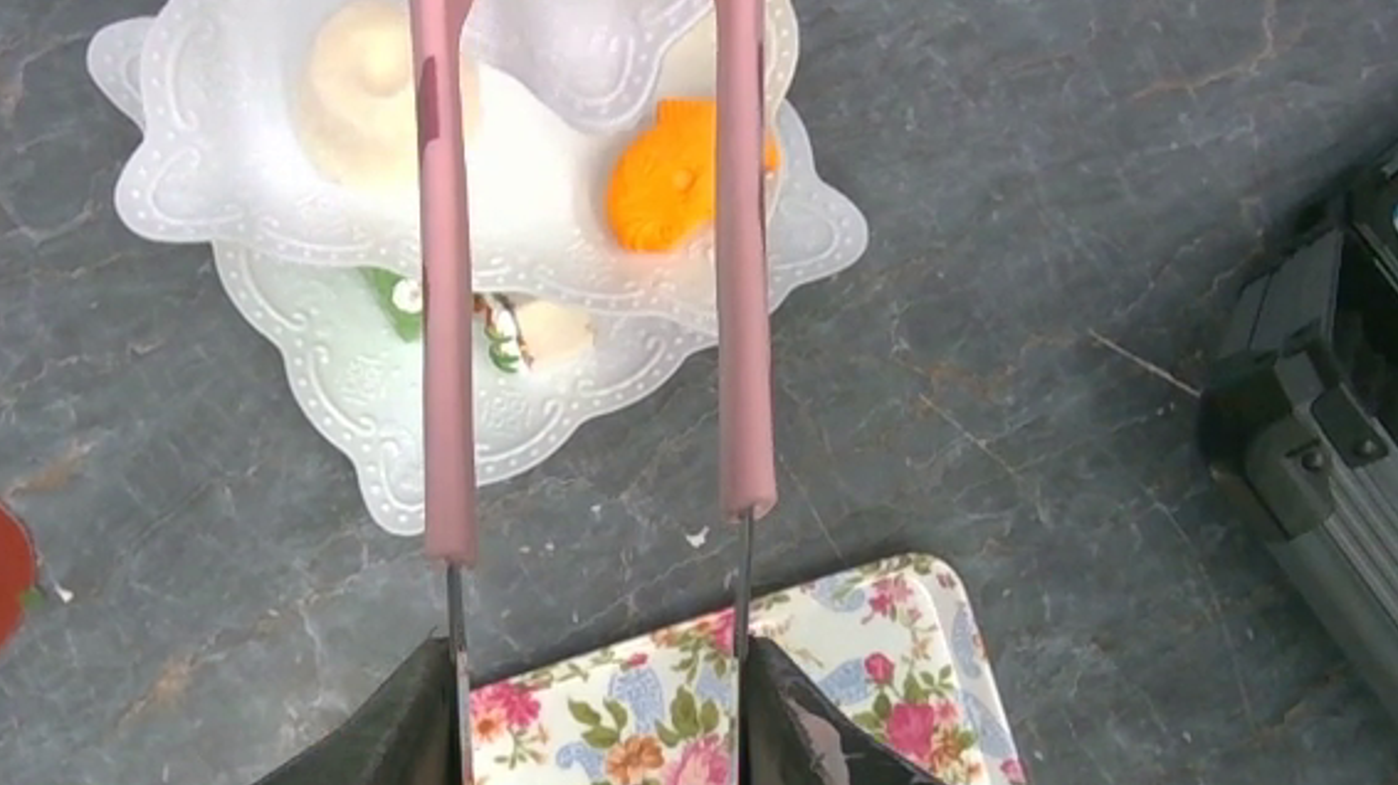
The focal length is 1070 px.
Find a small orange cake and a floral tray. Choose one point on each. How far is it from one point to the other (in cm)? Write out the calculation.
Small orange cake: pixel (660, 193), depth: about 32.9 cm
Floral tray: pixel (601, 734), depth: about 45.8 cm
Gap in the image plane: about 19.2 cm
Depth gap = 45.8 - 32.9 = 12.9 cm
Total distance = sqrt(gap in the image plane^2 + depth gap^2) = sqrt(19.2^2 + 12.9^2) = 23.1 cm
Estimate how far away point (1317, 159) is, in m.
0.51
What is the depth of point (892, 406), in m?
0.48
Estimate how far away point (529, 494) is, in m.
0.46
